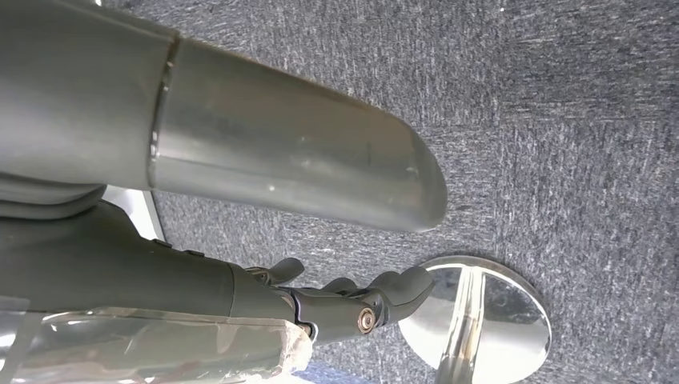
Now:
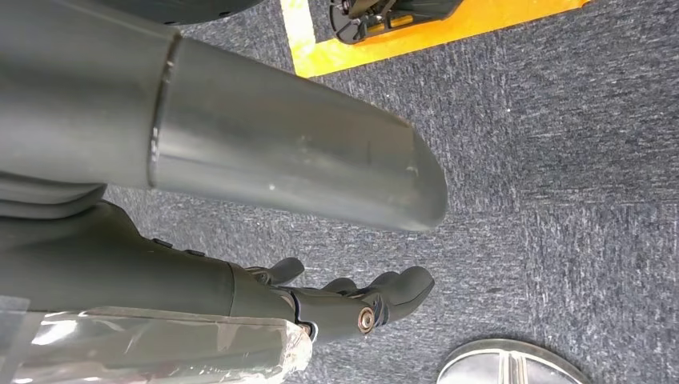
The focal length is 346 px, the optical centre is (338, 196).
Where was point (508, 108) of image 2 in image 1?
[502, 7]
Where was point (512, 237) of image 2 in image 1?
[488, 152]
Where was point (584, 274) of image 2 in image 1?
[552, 193]
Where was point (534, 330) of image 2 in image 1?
[496, 248]
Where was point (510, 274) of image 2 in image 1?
[481, 191]
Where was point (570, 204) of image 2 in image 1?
[550, 119]
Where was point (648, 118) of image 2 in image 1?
[646, 23]
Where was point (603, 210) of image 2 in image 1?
[582, 126]
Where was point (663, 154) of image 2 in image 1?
[653, 66]
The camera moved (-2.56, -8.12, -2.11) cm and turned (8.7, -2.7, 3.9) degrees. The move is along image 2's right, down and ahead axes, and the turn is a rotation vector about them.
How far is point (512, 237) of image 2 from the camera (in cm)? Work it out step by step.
In image 1: (488, 152)
Lens distortion: small
Without the rotation = (488, 152) rotated by (-8.7, 2.7, -3.9) degrees = (505, 194)
Disparity in y = 194 − 237 = -43 px
Pixels from centre = 194 − 196 = -2 px
Depth = (focal length × move down − pixels from centre × move ahead) ÷ disparity = (346 × (-8.12) − (-2) × (-2.11)) ÷ (-43) = (-2809.52 − 4.22) ÷ (-43) = -2813.74 ÷ (-43) = 65.4 cm
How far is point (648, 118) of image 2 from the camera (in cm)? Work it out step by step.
In image 1: (646, 23)
Lens distortion: small
Without the rotation = (646, 23) rotated by (-8.7, 2.7, -3.9) degrees = (644, 59)
Disparity in y = 59 − 118 = -59 px
Pixels from centre = 59 − 196 = -137 px
Depth = (focal length × move down − pixels from centre × move ahead) ÷ disparity = (346 × (-8.12) − (-137) × (-2.11)) ÷ (-59) = (-2809.52 − 289.07) ÷ (-59) = -3098.59 ÷ (-59) = 52.5 cm
